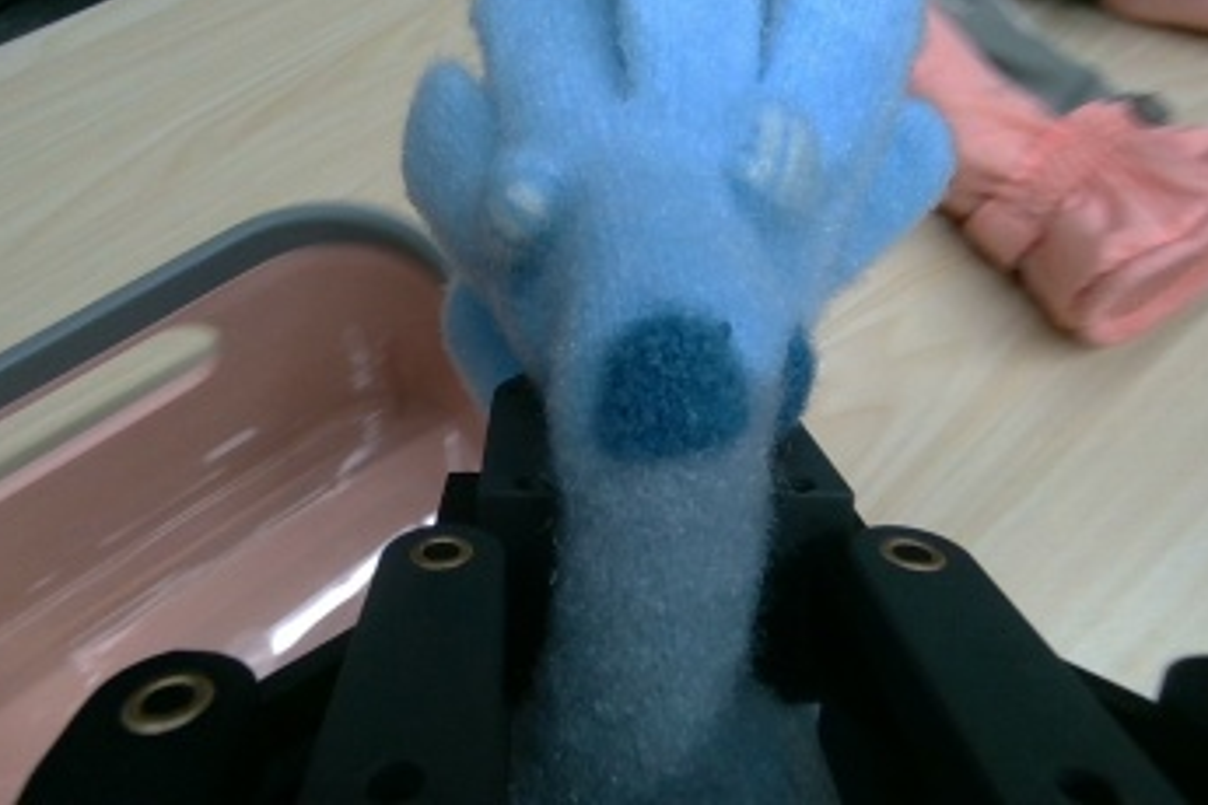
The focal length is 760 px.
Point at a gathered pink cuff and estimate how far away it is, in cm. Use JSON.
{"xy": [1132, 208], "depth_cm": 24.1}
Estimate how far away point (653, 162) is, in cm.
8.0
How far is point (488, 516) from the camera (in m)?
0.079
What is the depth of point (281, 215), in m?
0.179
